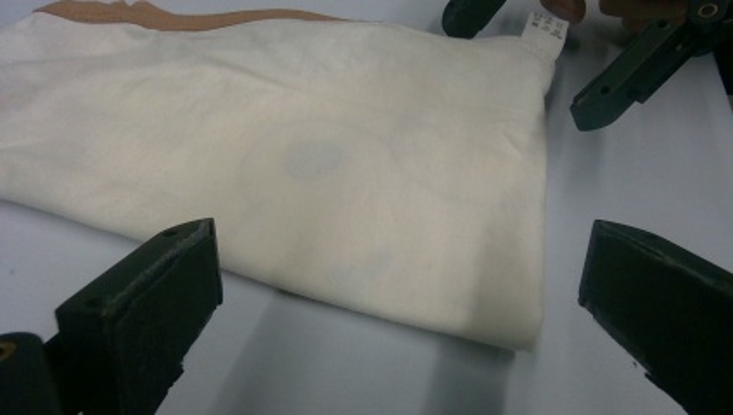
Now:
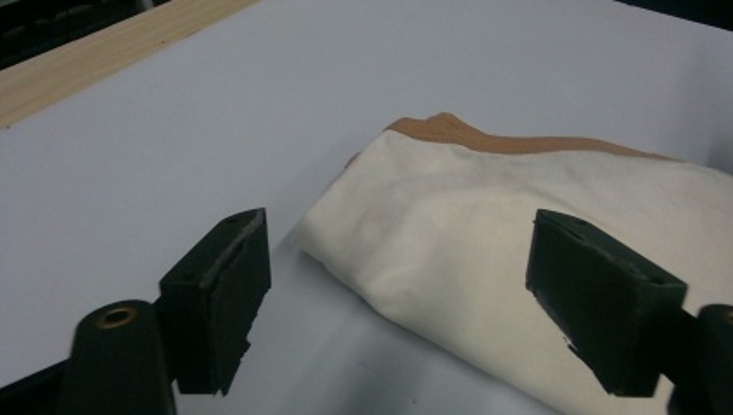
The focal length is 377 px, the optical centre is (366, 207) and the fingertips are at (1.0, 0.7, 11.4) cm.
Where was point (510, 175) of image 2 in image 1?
[188, 49]
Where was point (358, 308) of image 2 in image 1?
out of view
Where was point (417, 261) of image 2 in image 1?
[42, 135]
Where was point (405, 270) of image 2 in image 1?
[17, 144]
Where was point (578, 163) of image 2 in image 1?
[263, 30]
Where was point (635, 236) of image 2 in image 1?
[312, 89]
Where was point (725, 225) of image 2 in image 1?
[397, 69]
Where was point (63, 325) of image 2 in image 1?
out of view
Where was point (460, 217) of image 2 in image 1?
[119, 92]
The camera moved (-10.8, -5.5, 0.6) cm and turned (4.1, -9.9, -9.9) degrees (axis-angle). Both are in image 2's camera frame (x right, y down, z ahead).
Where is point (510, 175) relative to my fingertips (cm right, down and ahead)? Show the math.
Match in image 1: (188, 49)
Lens distortion: small
With the camera's turn undone = (188, 49) rotated by (-4.1, 9.9, 9.9) degrees = (290, 67)
Parallax in x = 290 - 510 = -220 px
Pixels from centre = 290 - 366 = -76 px
Depth = (focal length * move right - pixels from centre * move ahead) / parallax = (377 * (-10.8) - (-76) * 0.6) / (-220) = (-4071.6 - (-45.6)) / (-220) = -4026 / (-220) = 18.3 cm
Right of the camera = (x - centre x) * depth / focal length = (510 - 366) * 18.3 / 377 = 7.0 cm
Down from the camera = (y - centre y) * depth / focal length = (175 - 207) * 18.3 / 377 = -1.6 cm
Offset = (right, down, depth) - fingertips = (7.0, -1.6, 18.3) - (1.0, 0.7, 11.4) = (6.0, -2.3, 6.9) cm
Between the fingers? no
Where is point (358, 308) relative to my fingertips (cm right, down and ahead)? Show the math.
Match in image 1: out of view, so can't triangulate
Depth ≈ 14.8 cm
Right of the camera = (x - centre x) * depth / focal length = (358 - 366) * 14.8 / 377 = -0.3 cm
Down from the camera = (y - centre y) * depth / focal length = (308 - 207) * 14.8 / 377 = 4.0 cm
Offset = (right, down, depth) - fingertips = (-0.3, 4.0, 14.8) - (1.0, 0.7, 11.4) = (-1.3, 3.3, 3.4) cm
Between the fingers? no
